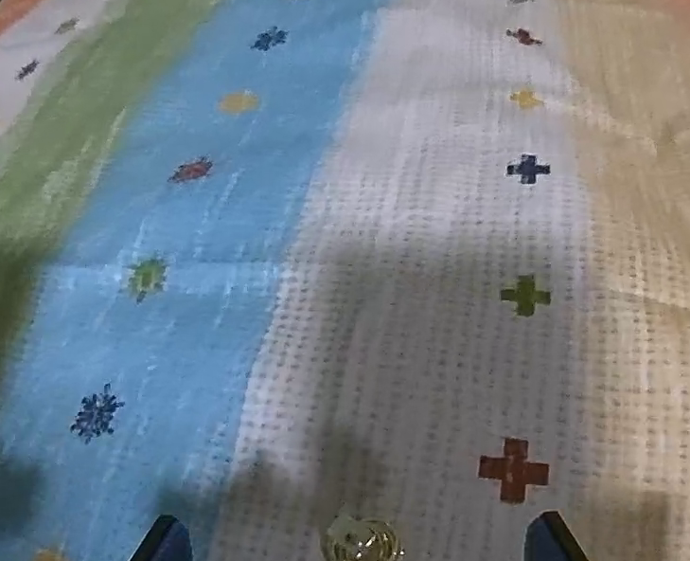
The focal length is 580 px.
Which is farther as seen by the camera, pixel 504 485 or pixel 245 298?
pixel 245 298

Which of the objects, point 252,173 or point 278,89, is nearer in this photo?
point 252,173

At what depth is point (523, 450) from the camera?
156mm

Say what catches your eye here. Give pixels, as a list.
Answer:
- golden ornate ring [362,547]

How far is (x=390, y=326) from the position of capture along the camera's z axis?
18.7cm

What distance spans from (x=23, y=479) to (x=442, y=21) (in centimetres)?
30.1

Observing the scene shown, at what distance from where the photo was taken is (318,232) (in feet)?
0.71

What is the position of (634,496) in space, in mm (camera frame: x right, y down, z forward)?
(82, 58, 142)

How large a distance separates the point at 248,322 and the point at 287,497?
64 millimetres

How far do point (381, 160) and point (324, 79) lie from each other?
7.4 centimetres

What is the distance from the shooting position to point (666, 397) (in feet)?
0.51

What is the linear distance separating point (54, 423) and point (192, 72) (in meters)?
0.21

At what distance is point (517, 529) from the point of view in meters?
0.14

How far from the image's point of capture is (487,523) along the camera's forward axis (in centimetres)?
14.5

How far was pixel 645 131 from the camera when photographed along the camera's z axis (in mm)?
234

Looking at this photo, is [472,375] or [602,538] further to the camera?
[472,375]

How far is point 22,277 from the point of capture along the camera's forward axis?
0.776ft

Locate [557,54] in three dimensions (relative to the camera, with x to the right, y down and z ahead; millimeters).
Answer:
(107, -122, 275)
